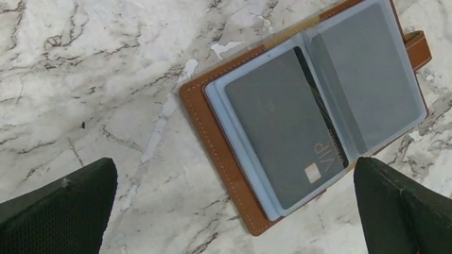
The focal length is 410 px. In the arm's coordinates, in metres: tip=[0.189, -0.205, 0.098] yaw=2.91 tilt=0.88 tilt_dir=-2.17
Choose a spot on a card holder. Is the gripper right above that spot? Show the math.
Card holder: pixel (214, 138)
Spot straight below the gripper: (177, 138)
Gap right in the picture ≈ 0.019 m
Gap up in the picture ≈ 0.000 m
Picture right, in the arm's axes = (cos(yaw), sin(yaw)) = (cos(2.91), sin(2.91)) = (-0.973, 0.230)
Picture up, in the arm's axes = (-sin(yaw), cos(yaw)) = (-0.230, -0.973)
Move = gap right × picture right + gap up × picture up = 0.019 × (-0.973, 0.230) + 0.000 × (-0.230, -0.973) = (-0.018, 0.004) m
New position = tip + move = (0.189, -0.205) + (-0.018, 0.004) = (0.171, -0.201) m
Distance to move = √((-0.018)² + 0.004²) = 0.018 m
Lined up (within 0.02 m)? 0.018 < 0.02, so yes
